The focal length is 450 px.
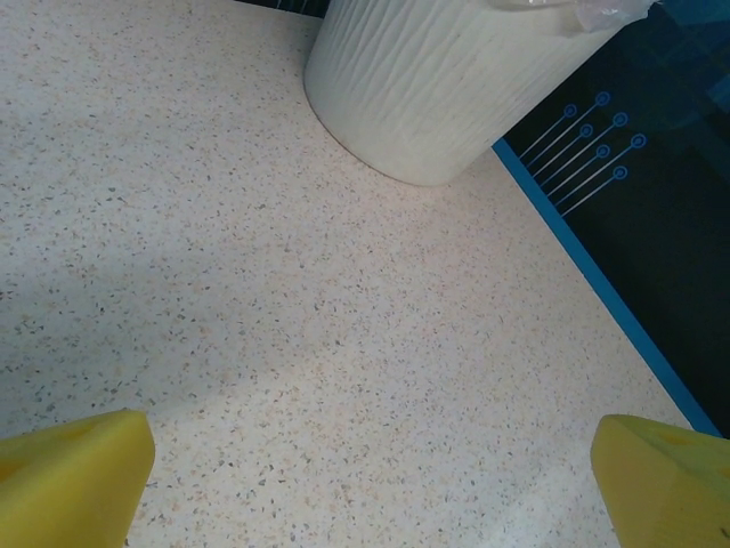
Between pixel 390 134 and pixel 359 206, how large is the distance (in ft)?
0.25

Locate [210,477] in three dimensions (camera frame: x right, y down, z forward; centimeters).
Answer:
(-8.5, 11.3, 24.4)

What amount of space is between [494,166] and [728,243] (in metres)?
0.29

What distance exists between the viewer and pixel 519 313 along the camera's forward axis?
0.46m

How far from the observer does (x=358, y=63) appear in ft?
1.31

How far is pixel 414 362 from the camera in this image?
0.36 metres

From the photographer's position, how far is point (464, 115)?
402 mm

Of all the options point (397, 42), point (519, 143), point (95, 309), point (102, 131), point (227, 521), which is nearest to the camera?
point (227, 521)

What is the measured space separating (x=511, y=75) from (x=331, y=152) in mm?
179

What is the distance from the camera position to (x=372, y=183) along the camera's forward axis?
17.82 inches

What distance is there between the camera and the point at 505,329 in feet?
1.43

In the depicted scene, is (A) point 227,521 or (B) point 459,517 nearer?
(A) point 227,521

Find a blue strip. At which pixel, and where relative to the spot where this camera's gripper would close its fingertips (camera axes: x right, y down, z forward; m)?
(592, 268), offset (0.309, -0.040, 0.509)

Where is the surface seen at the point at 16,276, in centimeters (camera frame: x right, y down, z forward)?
(-19.7, 0.2, 24.8)

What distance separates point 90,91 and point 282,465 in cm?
31.0

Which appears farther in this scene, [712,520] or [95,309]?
[95,309]

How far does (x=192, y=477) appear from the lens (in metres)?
0.24

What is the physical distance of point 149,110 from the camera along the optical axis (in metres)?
0.36
